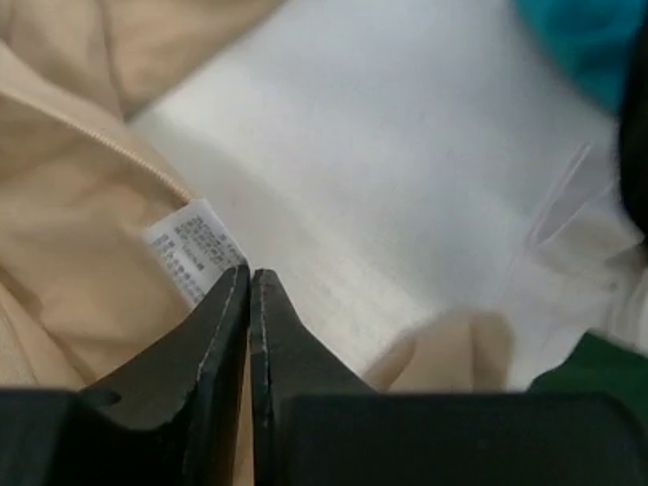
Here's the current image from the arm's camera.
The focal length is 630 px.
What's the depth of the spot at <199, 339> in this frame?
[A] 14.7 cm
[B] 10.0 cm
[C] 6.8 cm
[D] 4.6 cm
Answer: B
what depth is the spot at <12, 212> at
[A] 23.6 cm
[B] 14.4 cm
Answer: A
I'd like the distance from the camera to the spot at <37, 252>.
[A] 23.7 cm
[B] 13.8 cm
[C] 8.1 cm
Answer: A
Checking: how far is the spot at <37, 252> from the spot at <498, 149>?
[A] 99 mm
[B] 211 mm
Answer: B
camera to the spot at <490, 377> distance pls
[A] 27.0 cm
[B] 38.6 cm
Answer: A
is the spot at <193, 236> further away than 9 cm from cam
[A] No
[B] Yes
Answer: B
